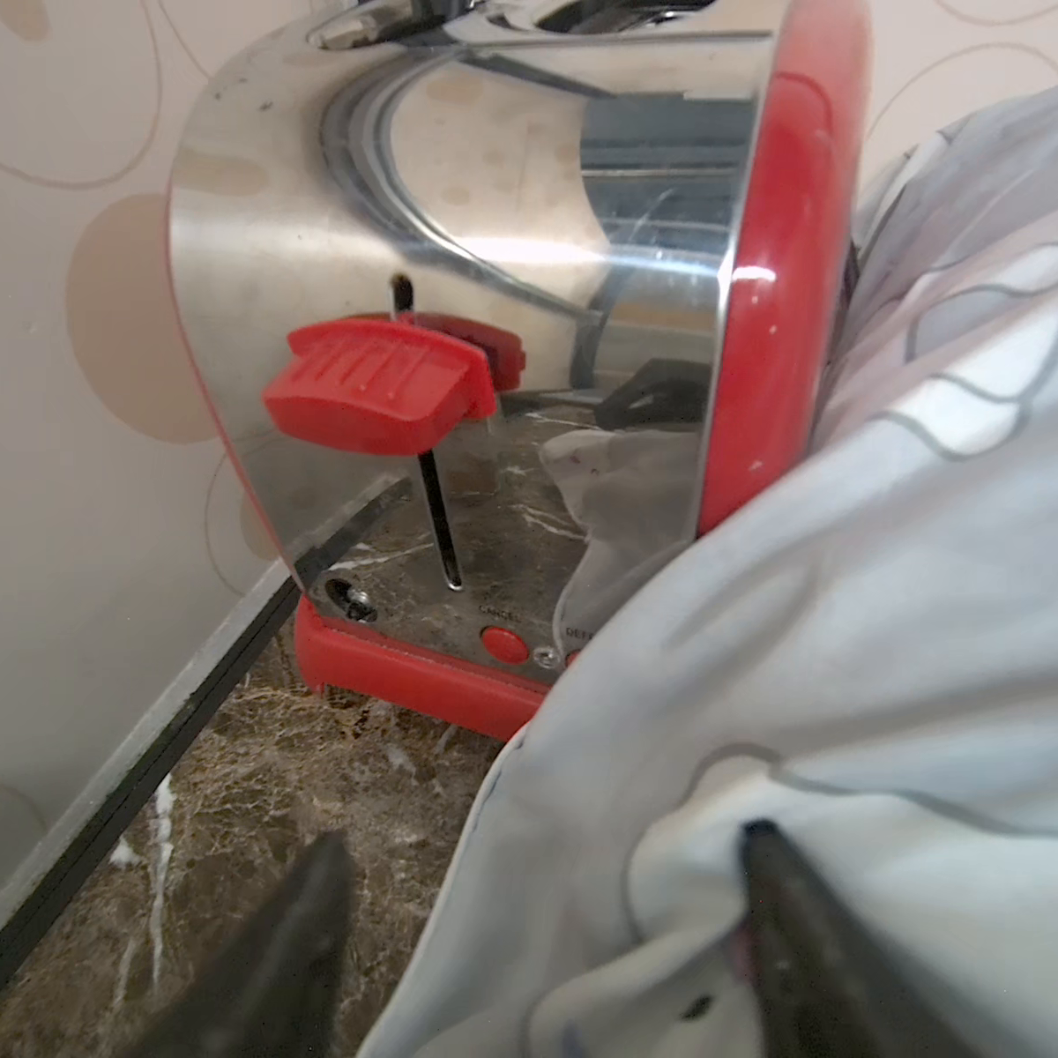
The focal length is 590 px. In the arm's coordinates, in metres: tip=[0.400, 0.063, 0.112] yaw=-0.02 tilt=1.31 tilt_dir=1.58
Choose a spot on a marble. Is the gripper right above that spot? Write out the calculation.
Marble: at (273, 826)
Going straight down, the gripper lands at: (584, 1016)
Gap right in the image ~ -0.110 m
Gap up in the image ~ 0.053 m
Image right, in the arm's axes = (cos(yaw), sin(yaw)) = (cos(-0.02), sin(-0.02)) = (1.000, -0.020)
Image up, in the arm's axes = (-sin(yaw), cos(yaw)) = (0.020, 1.000)
Move = gap right * image right + gap up * image up = -0.110 * (1.000, -0.020) + 0.053 * (0.020, 1.000) = (-0.109, 0.055) m
Goal = tip + move = (0.400, 0.063) + (-0.109, 0.055) = (0.291, 0.118) m
Length of the move = sqrt((-0.109)**2 + 0.055**2) = 0.122 m
Lined up (within 0.02 m)? 0.122 >= 0.02, so no
